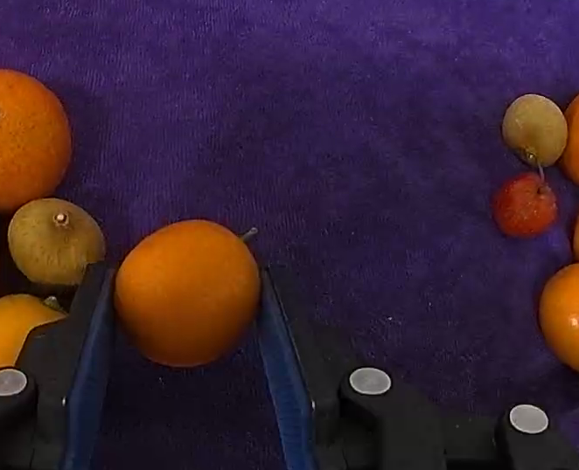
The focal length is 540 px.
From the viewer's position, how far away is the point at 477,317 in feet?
0.557

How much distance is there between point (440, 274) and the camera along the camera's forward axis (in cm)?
17.2

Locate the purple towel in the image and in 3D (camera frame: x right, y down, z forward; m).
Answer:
[240, 27], at (-0.017, -0.076, 0.189)

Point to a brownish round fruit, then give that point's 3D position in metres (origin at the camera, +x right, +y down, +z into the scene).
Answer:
(56,241), at (-0.055, 0.003, 0.120)

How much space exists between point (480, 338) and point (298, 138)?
90 mm

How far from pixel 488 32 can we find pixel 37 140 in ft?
0.660

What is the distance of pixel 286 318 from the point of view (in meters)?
0.101

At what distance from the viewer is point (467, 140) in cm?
19.6

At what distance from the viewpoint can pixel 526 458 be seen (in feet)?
0.226

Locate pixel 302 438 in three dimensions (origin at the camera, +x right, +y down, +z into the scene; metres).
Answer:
(0.003, 0.032, 0.080)

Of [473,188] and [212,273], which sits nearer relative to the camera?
[212,273]

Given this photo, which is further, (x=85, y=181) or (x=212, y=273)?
(x=85, y=181)

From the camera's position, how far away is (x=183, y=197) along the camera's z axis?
0.512 ft

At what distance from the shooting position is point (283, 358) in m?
0.094

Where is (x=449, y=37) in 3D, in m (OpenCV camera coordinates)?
(0.073, -0.083, 0.220)

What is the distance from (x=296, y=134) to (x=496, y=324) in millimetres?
94

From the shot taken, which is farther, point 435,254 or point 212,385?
point 435,254

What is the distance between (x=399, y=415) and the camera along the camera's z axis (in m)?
0.078
